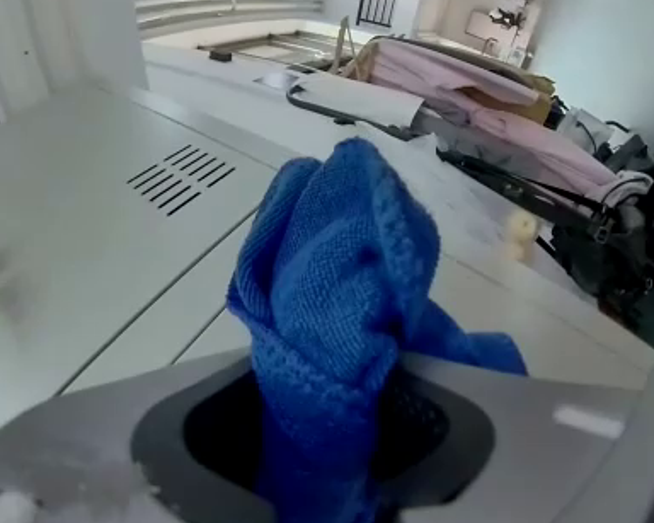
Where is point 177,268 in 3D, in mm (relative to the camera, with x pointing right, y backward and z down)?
(-81, -128, 6)

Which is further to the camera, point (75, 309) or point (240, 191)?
point (240, 191)

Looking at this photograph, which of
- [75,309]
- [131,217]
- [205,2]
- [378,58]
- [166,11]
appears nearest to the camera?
[75,309]

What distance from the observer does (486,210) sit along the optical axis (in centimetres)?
57.5

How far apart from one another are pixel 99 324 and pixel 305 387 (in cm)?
11.1

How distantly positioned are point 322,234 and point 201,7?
4620mm

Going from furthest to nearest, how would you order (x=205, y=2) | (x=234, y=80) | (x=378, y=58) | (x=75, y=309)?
(x=205, y=2), (x=234, y=80), (x=378, y=58), (x=75, y=309)

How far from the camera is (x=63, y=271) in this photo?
4.27 inches

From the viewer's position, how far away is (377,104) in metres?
0.676

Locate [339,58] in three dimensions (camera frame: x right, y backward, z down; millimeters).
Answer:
(59, -705, -679)

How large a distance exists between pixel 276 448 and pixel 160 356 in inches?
2.58

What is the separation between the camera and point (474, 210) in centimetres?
57.8

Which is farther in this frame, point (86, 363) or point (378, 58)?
point (378, 58)

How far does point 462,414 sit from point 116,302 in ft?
0.494

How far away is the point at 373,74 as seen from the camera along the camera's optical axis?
2.358 feet

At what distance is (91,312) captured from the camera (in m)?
0.103

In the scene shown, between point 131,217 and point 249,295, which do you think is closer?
point 249,295

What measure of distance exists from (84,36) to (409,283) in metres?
1.524

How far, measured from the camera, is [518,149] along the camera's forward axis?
2.178 feet

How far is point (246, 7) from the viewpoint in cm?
279.9

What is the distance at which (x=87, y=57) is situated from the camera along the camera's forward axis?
25.24 inches

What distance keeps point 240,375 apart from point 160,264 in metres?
0.089

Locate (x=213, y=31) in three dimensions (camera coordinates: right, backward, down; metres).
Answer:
(-1.613, -2.592, -3.319)
